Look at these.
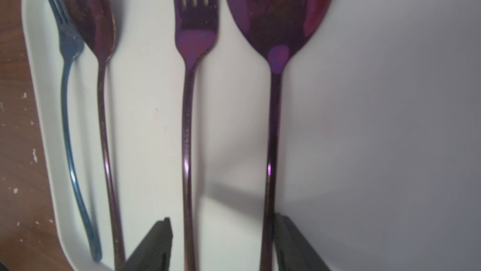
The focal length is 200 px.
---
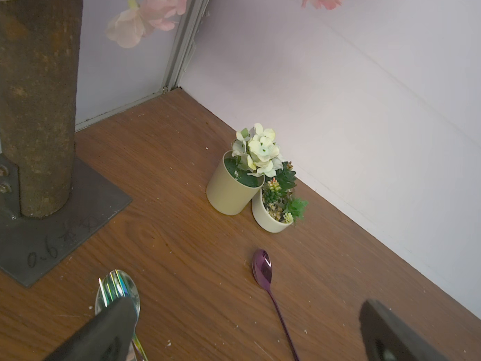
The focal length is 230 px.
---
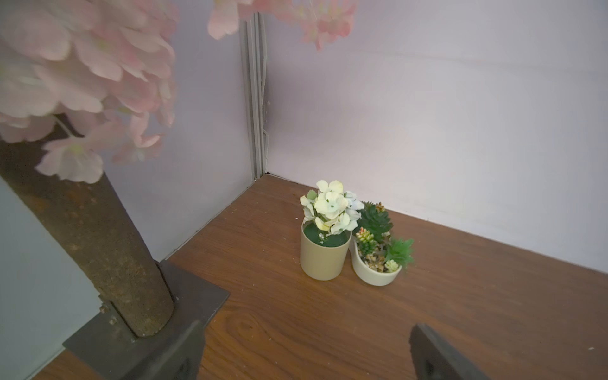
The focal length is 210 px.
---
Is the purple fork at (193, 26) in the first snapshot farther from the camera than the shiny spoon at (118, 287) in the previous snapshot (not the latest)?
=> no
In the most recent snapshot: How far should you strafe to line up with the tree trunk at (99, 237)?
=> left by 17.0 cm
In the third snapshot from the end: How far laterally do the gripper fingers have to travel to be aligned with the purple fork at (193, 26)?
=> left by 0.9 cm
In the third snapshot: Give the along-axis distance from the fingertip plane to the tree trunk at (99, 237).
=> 8.4 cm
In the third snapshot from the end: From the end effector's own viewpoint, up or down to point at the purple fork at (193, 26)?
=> up
